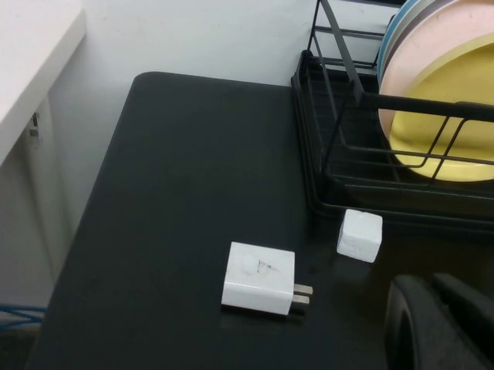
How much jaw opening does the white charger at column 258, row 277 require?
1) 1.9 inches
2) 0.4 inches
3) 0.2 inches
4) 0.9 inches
1) 1.9 inches
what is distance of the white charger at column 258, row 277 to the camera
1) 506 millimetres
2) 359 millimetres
2) 359 millimetres
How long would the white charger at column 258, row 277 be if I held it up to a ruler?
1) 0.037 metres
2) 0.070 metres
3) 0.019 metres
2) 0.070 metres
